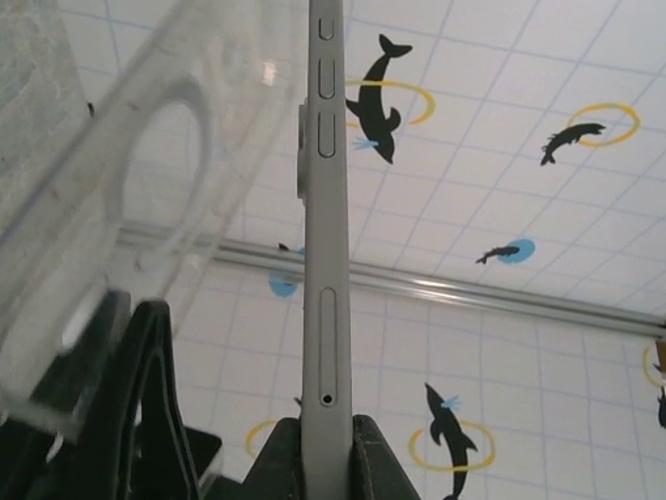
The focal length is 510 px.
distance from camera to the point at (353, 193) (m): 0.721
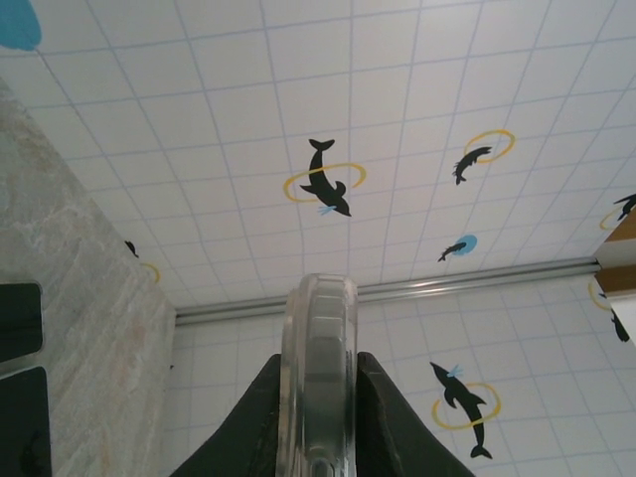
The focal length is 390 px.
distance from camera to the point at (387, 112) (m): 0.516
